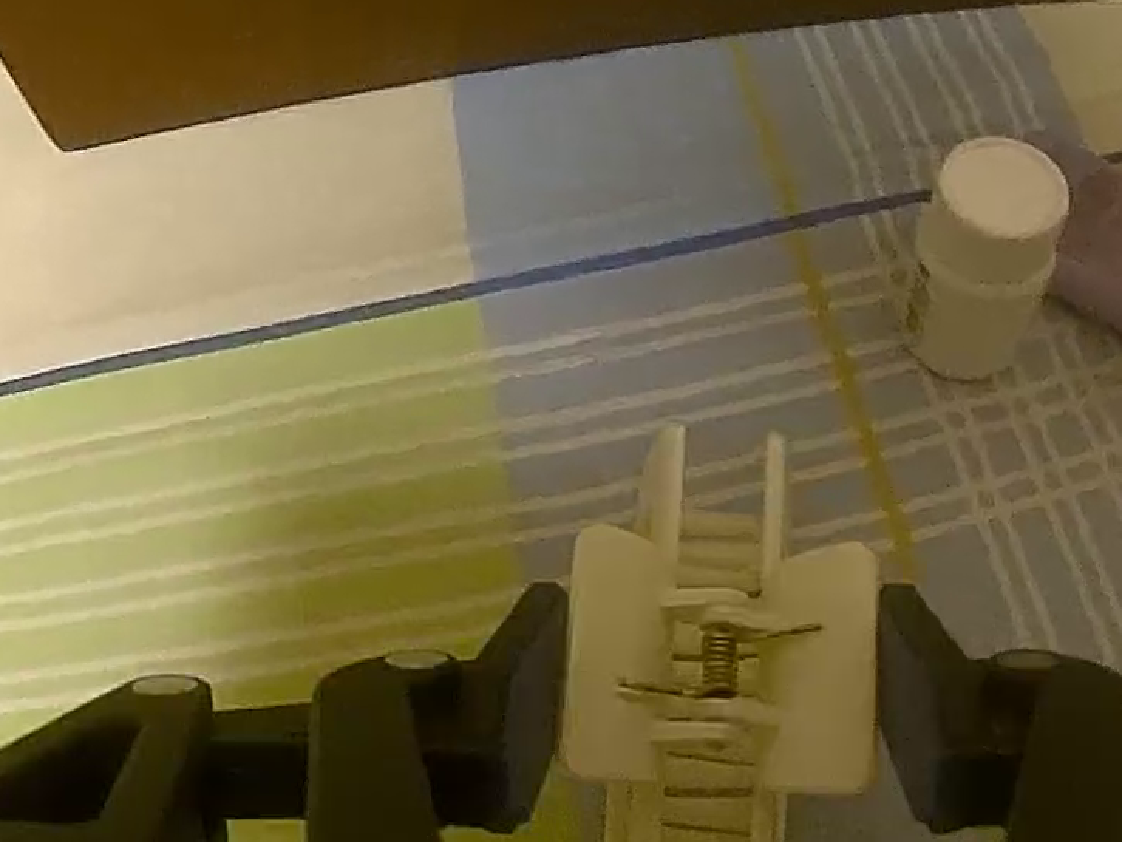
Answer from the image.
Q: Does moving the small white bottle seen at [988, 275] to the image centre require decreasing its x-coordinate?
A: yes
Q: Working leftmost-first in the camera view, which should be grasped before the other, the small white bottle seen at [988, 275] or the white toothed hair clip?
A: the white toothed hair clip
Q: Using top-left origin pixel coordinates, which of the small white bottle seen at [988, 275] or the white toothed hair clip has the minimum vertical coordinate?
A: the small white bottle
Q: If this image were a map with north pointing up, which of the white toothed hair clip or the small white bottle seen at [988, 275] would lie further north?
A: the small white bottle
